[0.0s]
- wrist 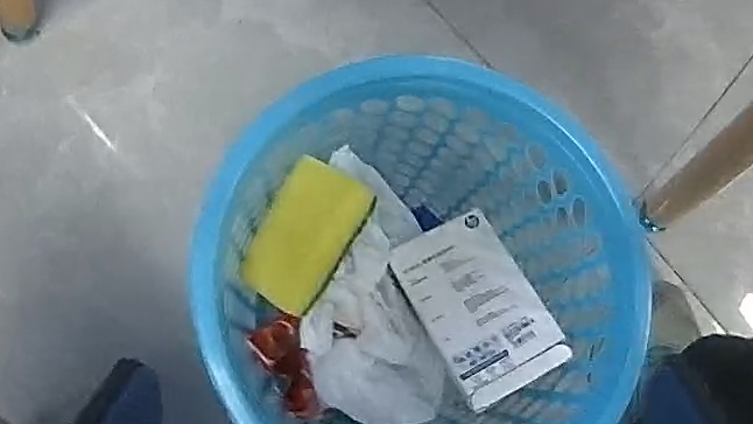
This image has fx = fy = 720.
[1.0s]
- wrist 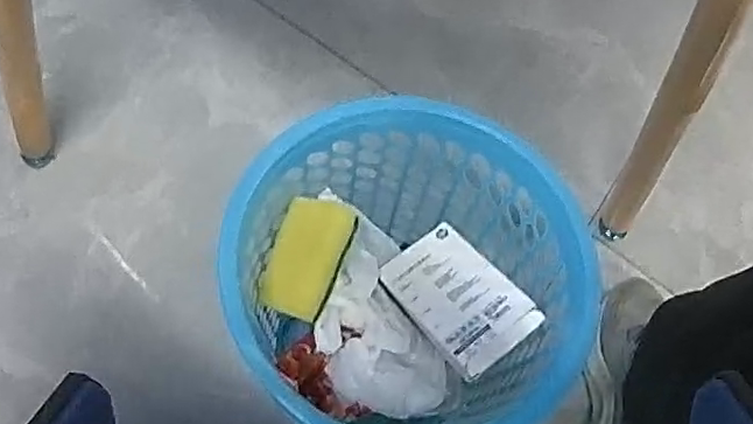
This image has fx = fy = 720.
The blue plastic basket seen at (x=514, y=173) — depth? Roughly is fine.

Looks like 51 cm.

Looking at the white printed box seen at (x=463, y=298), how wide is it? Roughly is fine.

It measures about 7 cm.

